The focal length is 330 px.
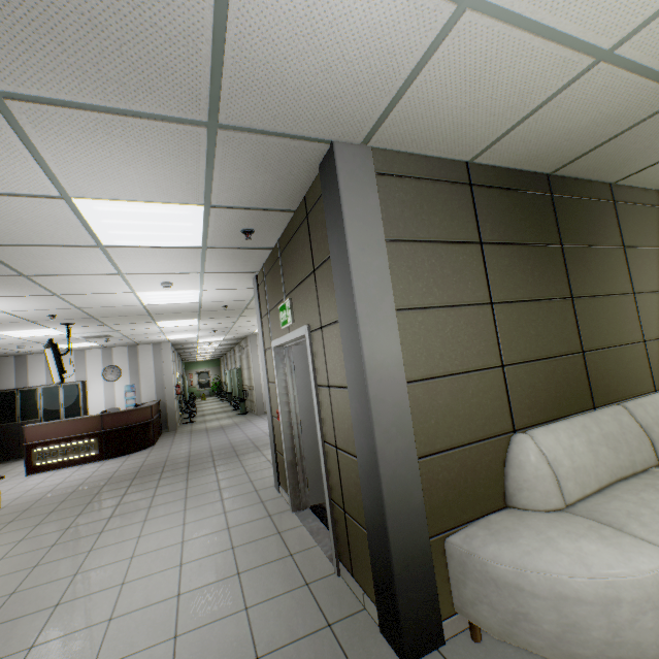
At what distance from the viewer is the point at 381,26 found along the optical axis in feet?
4.91

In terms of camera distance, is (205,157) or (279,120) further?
(205,157)

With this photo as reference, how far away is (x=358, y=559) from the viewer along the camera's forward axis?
2.50 m

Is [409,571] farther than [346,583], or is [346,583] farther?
[346,583]

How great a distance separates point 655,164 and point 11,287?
7436mm

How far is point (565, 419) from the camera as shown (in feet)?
9.07

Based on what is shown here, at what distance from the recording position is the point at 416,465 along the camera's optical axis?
84.1 inches

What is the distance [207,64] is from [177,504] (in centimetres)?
536

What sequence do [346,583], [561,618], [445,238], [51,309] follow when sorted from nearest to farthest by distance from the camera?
1. [561,618]
2. [445,238]
3. [346,583]
4. [51,309]

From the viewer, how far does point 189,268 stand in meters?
4.46

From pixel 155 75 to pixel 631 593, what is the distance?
3.44 m

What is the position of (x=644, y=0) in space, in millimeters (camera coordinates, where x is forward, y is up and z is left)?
(1532, 1532, -1466)

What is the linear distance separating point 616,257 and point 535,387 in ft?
6.14

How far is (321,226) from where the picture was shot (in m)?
2.63

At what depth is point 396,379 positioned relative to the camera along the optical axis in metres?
2.17

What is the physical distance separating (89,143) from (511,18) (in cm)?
236

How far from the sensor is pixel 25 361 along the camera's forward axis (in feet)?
35.8

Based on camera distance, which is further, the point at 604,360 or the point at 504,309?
the point at 604,360

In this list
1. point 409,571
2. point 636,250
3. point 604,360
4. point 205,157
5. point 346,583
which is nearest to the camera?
point 409,571

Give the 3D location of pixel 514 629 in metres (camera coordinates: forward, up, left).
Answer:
(1.79, -1.63, -1.00)

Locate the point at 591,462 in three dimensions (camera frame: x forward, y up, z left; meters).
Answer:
(2.44, -0.99, -1.94)

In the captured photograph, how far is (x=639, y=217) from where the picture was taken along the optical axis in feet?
12.0

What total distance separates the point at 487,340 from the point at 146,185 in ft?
9.31
